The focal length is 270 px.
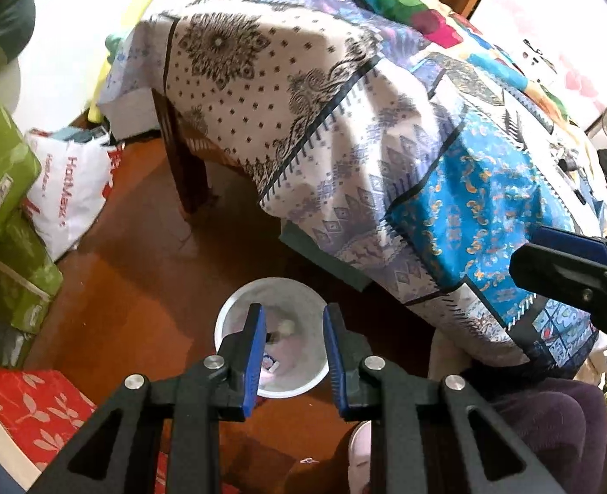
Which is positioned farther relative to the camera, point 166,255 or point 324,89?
point 166,255

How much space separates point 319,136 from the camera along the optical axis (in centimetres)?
21.2

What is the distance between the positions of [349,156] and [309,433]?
55.4 cm

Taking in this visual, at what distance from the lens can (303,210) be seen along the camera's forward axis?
10.37 inches

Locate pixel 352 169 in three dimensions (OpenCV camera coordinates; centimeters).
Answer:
(4.4, -6.8, 22.8)

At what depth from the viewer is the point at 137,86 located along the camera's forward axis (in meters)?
0.26

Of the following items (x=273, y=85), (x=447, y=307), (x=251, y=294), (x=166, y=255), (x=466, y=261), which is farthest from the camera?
(x=166, y=255)

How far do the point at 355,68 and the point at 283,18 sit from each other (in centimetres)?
8.8

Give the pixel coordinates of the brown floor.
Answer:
(143, 269)

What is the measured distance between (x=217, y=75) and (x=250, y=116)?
0.203 feet

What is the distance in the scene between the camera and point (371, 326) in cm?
60.5

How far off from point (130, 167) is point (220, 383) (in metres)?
0.77

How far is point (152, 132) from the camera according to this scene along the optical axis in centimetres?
68.0

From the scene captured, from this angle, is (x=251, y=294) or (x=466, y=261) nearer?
(x=466, y=261)

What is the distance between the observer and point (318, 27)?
0.570 ft

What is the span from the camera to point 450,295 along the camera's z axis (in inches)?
10.45

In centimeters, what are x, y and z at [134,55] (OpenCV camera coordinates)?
(-20.8, -23.7, 21.6)

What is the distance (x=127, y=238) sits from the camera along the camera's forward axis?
0.56m
